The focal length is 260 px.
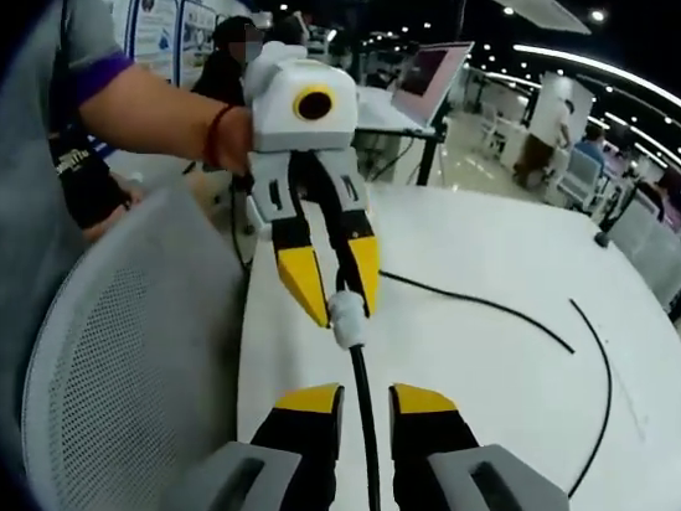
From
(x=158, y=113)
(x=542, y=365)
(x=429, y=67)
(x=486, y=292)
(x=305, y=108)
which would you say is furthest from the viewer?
(x=429, y=67)

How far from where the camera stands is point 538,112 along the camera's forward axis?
2.478 m

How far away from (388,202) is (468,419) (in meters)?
0.432

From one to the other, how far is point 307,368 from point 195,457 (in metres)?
0.152

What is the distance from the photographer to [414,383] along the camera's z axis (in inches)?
9.85

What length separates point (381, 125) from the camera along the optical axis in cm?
51.2

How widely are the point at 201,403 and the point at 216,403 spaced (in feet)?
0.071

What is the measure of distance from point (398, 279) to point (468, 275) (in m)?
0.124

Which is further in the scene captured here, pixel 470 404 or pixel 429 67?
pixel 429 67

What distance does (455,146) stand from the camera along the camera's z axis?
13.124 ft

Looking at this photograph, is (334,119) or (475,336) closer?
(334,119)

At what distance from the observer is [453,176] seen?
2.874 m

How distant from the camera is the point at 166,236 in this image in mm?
229

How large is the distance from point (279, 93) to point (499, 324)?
376mm

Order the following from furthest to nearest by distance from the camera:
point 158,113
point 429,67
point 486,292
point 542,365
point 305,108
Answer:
point 429,67, point 486,292, point 542,365, point 158,113, point 305,108

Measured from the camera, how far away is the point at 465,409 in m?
0.225

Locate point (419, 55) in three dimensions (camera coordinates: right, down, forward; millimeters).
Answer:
(229, -611, 601)

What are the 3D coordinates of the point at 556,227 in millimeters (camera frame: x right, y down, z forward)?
(634, -87, 582)

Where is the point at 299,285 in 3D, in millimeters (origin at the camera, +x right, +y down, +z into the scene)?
(-25, 18, 156)

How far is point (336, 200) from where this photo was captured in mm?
189

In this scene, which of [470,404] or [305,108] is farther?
[470,404]

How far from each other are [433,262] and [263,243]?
272 mm

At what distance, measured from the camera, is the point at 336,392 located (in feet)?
0.306
